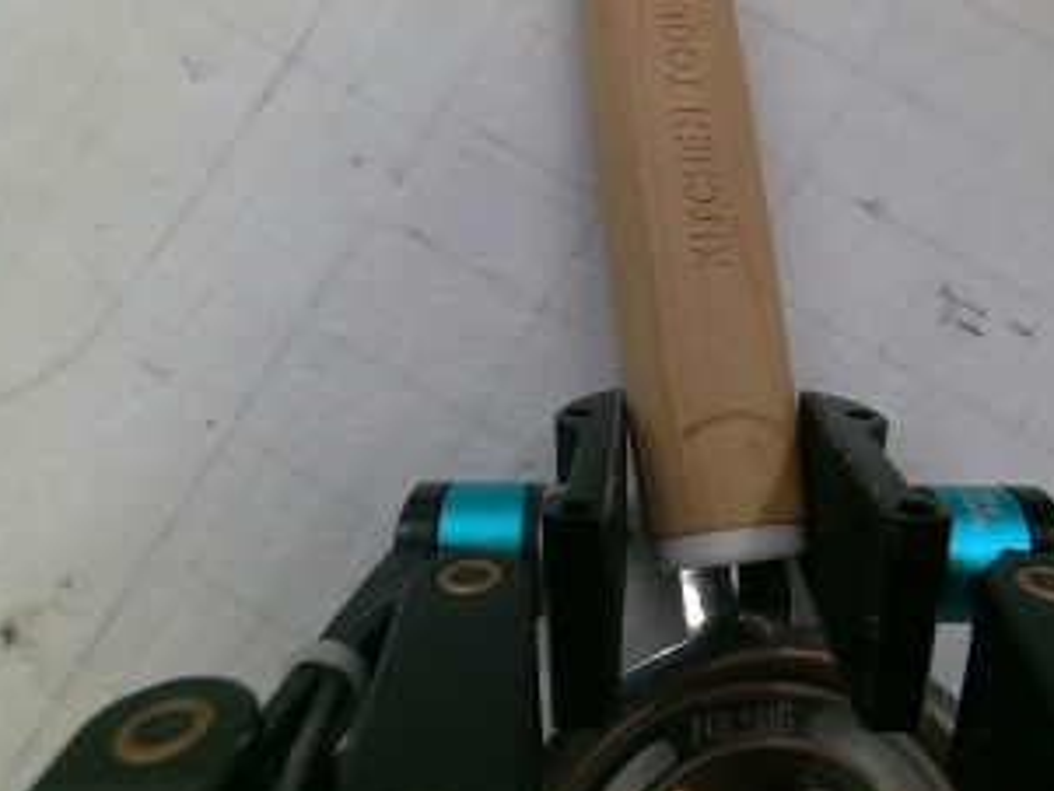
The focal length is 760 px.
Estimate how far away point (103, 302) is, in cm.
11.4
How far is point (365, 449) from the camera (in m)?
0.11
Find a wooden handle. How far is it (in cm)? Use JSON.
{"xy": [695, 225], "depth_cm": 9.1}
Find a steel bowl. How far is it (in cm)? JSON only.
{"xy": [758, 789], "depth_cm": 8.4}
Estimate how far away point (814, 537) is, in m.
0.09
